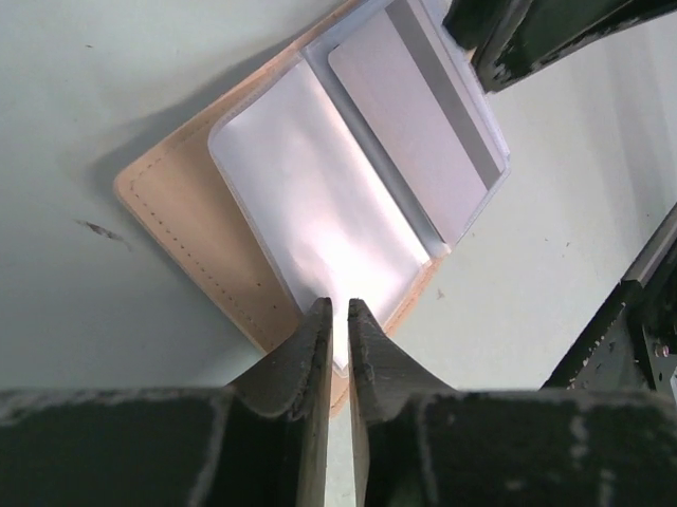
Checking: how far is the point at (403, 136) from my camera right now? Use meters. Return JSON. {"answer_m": 0.172}
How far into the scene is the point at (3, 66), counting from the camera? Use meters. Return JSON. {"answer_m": 0.107}
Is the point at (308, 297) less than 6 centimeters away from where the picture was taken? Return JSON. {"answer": false}
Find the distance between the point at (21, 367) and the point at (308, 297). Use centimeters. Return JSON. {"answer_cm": 7.9}
